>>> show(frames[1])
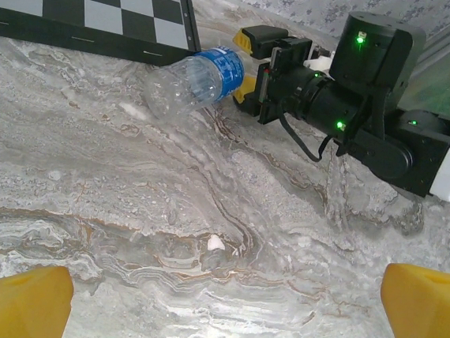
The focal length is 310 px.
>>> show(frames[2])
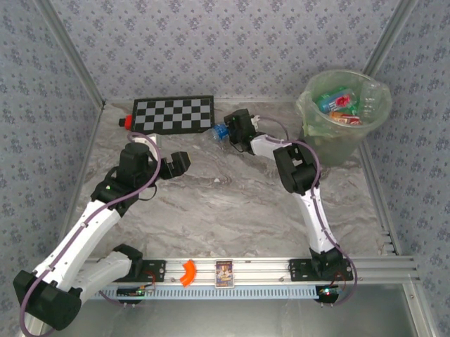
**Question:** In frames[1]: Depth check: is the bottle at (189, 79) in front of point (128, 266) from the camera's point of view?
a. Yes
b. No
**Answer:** b

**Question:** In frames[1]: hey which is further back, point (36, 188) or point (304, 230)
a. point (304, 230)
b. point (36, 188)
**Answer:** a

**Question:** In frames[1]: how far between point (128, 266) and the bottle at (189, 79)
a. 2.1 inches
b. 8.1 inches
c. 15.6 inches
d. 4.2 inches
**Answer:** b

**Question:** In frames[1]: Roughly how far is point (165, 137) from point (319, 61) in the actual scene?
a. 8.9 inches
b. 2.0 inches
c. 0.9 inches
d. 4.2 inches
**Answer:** a

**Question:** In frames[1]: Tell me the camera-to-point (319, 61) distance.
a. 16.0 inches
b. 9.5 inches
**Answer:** a

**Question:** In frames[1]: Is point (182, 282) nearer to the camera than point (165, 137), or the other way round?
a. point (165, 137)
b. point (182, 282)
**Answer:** b

